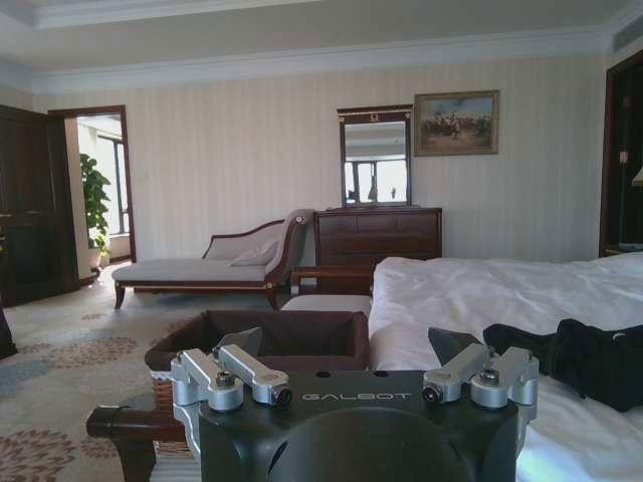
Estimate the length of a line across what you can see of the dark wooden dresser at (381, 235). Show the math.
Physical span ≈ 106.4 cm
Endpoints: (316, 237), (441, 234)
Apparent span = √((441 - 316)² + (237 - 234)²) = 125 px
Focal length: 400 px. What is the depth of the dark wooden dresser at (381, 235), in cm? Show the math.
Distance from the camera = focal length · physical span / apparent span = 400 · 106.4 / 125 = 340.5 cm
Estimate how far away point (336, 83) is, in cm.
372.6
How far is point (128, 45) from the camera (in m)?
3.447
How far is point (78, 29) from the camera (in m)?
3.129
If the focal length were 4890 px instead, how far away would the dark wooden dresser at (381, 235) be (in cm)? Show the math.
Distance from the camera = focal length · physical span / apparent span = 4890 · 106.4 / 125 = 4162.4 cm
